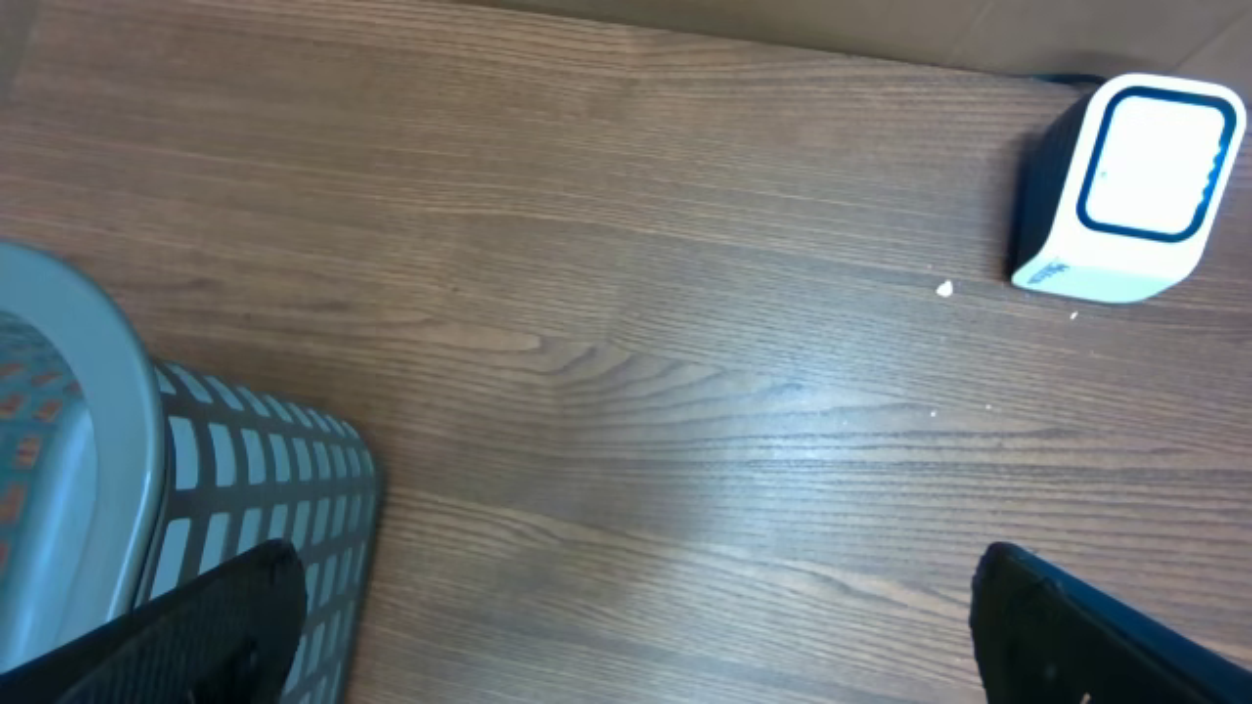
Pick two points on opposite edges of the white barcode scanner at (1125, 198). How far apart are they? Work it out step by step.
Real span ≈ 14.2 cm
Edges: (1105, 302), (1150, 74)
Apparent span = sqrt((1150 - 1105)^2 + (302 - 74)^2) = 232 px
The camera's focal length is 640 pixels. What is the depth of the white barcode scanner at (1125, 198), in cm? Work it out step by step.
Distance = focal length * real span / apparent span = 640 * 14.2 / 232 = 39.2 cm
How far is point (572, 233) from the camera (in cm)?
47.2
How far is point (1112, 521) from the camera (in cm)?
42.2
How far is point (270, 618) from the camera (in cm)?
8.6
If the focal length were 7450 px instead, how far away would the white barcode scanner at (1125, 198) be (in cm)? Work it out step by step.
Distance = focal length * real span / apparent span = 7450 * 14.2 / 232 = 456.0 cm
